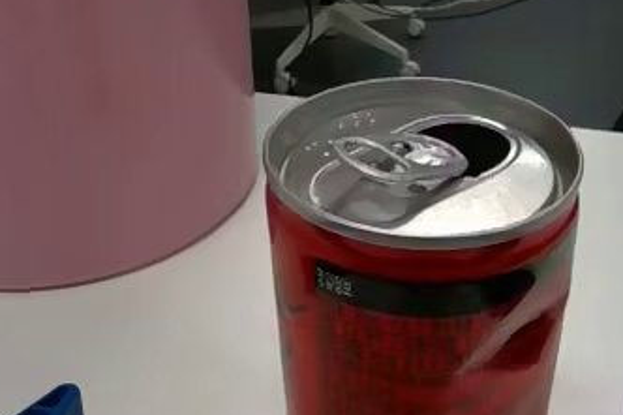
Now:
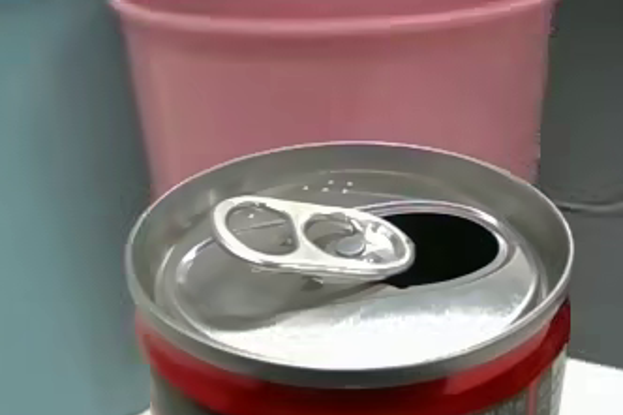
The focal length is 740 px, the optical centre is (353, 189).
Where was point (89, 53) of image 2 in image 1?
out of view
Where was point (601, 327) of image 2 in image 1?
hidden
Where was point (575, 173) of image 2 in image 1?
[458, 44]
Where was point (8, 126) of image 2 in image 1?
out of view
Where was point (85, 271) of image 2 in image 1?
out of view
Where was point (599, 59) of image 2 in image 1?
out of view
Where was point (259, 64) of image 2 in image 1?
out of view
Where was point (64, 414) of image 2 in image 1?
out of view
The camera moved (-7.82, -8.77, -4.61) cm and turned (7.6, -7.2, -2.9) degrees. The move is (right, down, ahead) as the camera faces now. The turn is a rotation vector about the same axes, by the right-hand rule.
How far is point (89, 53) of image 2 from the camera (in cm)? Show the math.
In image 1: out of view, so can't triangulate
Estimated depth ≈ 30.4 cm
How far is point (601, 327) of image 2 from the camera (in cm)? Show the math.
In image 1: hidden, so can't triangulate
Estimated depth ≈ 187.1 cm
